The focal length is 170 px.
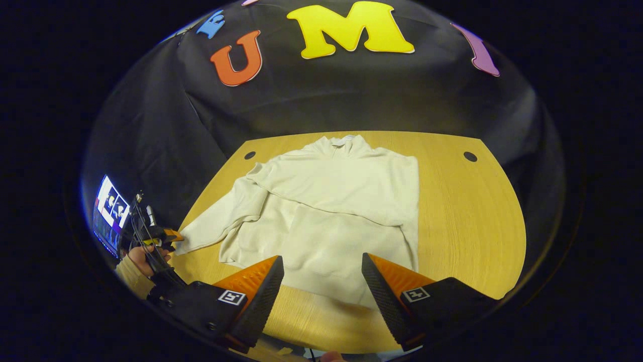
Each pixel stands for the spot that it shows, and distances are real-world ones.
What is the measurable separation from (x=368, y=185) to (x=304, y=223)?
181 mm

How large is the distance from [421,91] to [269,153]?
62.8 centimetres

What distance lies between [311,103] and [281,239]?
1.721 feet

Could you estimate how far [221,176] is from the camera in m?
0.602

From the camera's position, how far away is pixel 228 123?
2.326 feet

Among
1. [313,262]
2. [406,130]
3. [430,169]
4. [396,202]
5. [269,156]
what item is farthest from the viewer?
[269,156]

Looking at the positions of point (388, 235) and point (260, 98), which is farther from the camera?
point (260, 98)

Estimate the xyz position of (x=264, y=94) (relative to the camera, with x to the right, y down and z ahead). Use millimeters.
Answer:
(-238, -423, 534)

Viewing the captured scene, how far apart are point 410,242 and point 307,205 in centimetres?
24.3

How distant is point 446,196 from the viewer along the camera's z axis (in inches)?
12.03

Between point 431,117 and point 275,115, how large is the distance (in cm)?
62.3

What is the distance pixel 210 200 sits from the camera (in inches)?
19.84

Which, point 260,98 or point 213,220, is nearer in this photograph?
point 213,220

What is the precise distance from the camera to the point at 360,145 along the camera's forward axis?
50.2 centimetres

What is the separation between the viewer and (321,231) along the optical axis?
31.4cm

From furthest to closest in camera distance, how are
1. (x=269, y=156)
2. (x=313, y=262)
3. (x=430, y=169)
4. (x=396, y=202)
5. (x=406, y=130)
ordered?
(x=269, y=156)
(x=406, y=130)
(x=430, y=169)
(x=396, y=202)
(x=313, y=262)

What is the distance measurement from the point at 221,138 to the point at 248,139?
0.755 ft

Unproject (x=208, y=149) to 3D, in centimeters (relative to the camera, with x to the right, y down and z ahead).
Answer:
(-71.3, -25.2, 80.6)

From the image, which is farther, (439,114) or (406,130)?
(406,130)

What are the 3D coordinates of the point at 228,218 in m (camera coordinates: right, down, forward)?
(-0.266, 0.110, 0.395)

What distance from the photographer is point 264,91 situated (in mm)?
523

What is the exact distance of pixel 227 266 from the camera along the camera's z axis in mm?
295

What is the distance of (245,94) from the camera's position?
547 mm
